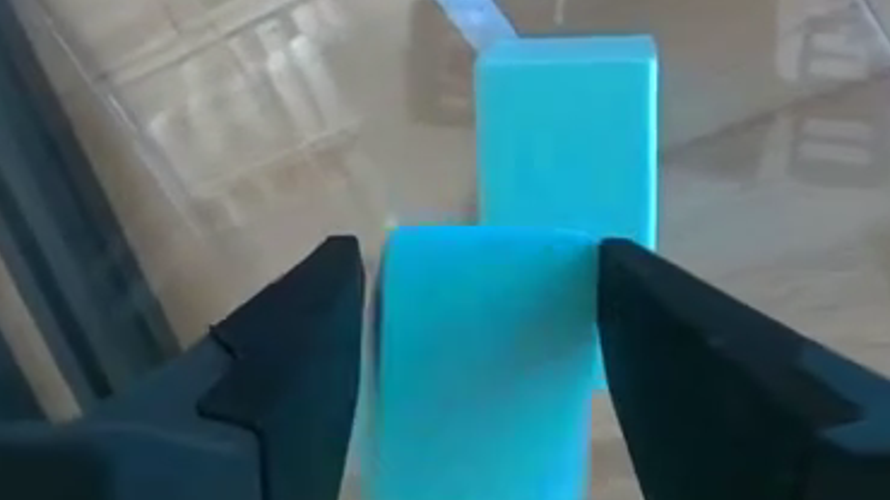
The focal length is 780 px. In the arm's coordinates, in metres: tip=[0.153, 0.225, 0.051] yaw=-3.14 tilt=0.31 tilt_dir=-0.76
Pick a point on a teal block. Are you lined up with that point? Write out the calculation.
Teal block: pixel (487, 381)
Where the gripper would land: (478, 284)
Gap right in the image ≈ 0.002 m
Gap up in the image ≈ -0.012 m
Image right, in the arm's axes = (cos(yaw), sin(yaw)) = (cos(-3.14), sin(-3.14)) = (-1.000, -0.002)
Image up, in the arm's axes = (-sin(yaw), cos(yaw)) = (0.002, -1.000)
Move = gap right × image right + gap up × image up = 0.002 × (-1.000, -0.002) + (-0.012) × (0.002, -1.000) = (-0.002, 0.012) m
New position = tip + move = (0.153, 0.225) + (-0.002, 0.012) = (0.151, 0.237) m
Distance to move = √((-0.002)² + 0.012²) = 0.012 m
Lined up (within 0.02 m)? 0.012 < 0.02, so yes
